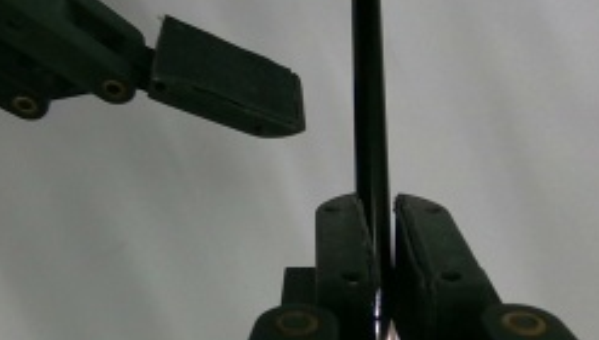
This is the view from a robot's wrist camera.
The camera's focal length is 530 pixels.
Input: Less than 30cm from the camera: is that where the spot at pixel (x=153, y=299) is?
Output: yes
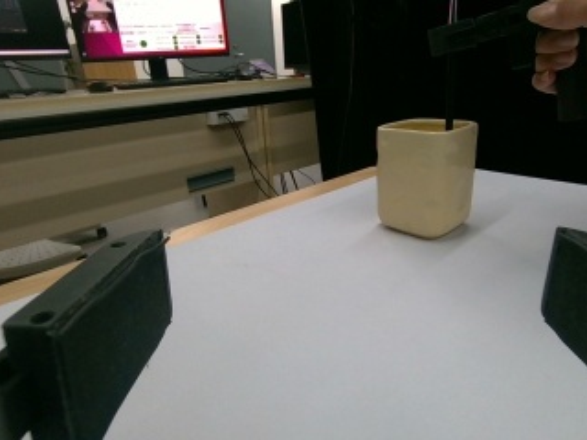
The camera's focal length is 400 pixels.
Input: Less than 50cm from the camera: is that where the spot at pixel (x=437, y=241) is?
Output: yes
